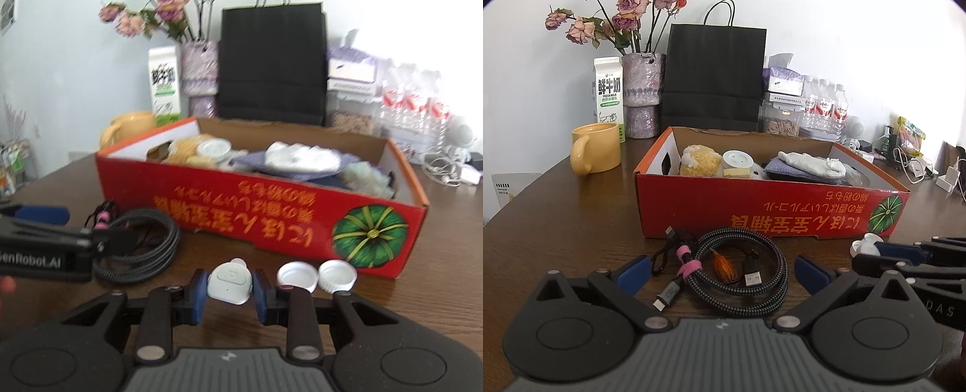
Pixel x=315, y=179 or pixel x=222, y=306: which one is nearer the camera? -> pixel x=222, y=306
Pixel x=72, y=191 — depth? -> roughly 0.354m
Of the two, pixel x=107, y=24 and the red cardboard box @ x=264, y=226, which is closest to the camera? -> the red cardboard box @ x=264, y=226
